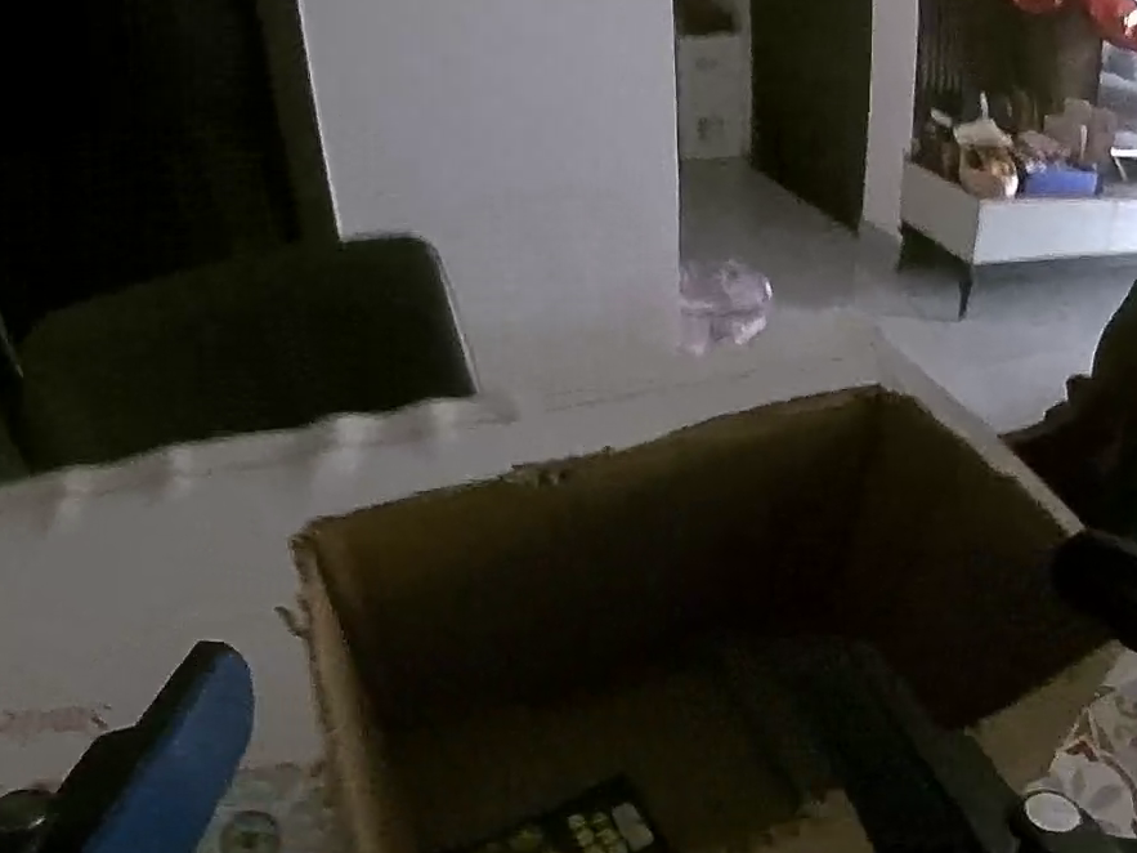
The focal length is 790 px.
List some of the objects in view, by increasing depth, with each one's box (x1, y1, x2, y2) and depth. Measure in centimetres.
1. dark chair: [19, 236, 475, 469], 58.9 cm
2. pink plastic bag: [680, 260, 773, 356], 173.8 cm

